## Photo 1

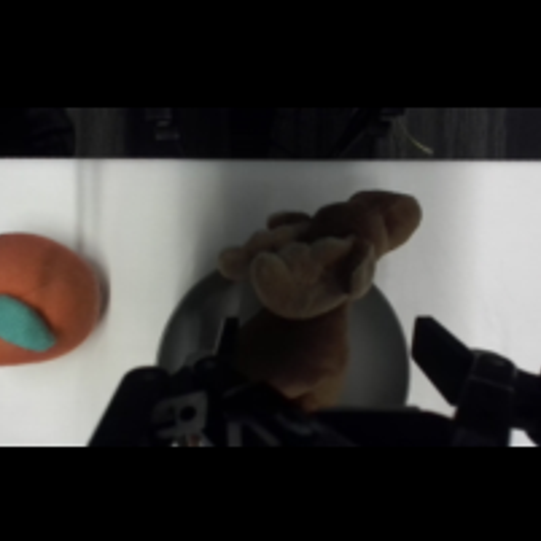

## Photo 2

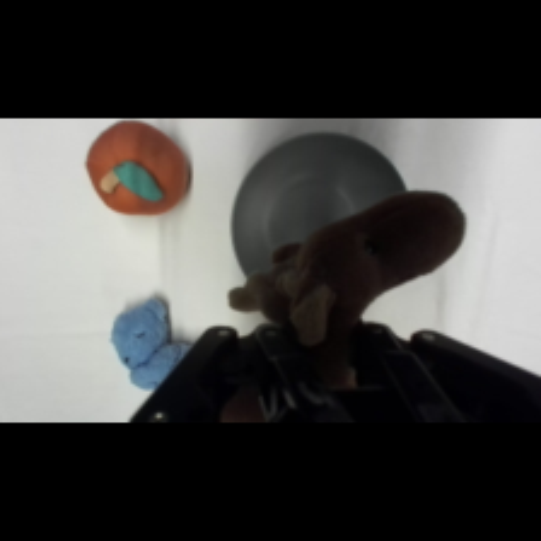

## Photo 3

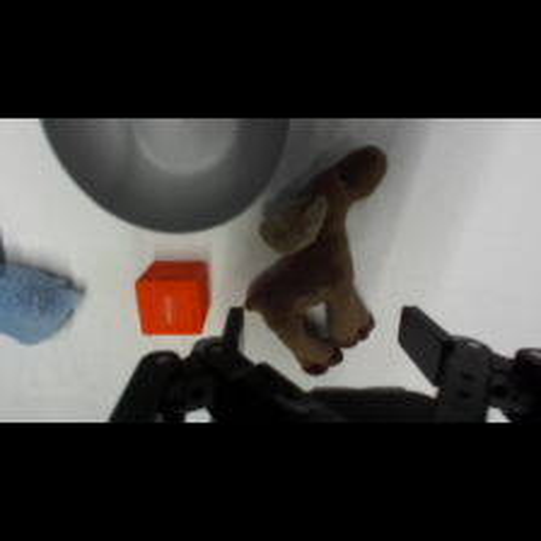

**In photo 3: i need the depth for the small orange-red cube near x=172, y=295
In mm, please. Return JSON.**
{"result_mm": 265}

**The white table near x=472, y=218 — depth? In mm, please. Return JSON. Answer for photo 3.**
{"result_mm": 296}

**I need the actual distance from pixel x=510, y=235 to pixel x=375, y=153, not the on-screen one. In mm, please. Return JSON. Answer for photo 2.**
{"result_mm": 190}

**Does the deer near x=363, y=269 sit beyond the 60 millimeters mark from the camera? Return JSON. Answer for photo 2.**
{"result": true}

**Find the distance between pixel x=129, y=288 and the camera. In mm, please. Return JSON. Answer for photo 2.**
{"result_mm": 377}

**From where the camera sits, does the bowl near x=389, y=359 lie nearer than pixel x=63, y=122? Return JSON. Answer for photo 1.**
{"result": true}

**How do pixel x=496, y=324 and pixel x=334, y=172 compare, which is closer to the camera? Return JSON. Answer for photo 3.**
{"result": "pixel x=334, y=172"}

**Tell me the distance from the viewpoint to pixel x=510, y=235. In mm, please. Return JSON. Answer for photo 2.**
{"result_mm": 339}

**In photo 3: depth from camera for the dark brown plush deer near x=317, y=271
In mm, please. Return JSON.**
{"result_mm": 255}

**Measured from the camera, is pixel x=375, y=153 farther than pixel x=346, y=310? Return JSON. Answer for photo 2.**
{"result": true}

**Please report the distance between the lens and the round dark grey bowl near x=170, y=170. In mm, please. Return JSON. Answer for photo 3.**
{"result_mm": 267}

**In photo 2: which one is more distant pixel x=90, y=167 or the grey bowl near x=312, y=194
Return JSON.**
{"result": "grey bowl near x=312, y=194"}

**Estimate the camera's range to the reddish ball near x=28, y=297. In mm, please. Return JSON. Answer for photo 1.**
{"result_mm": 208}

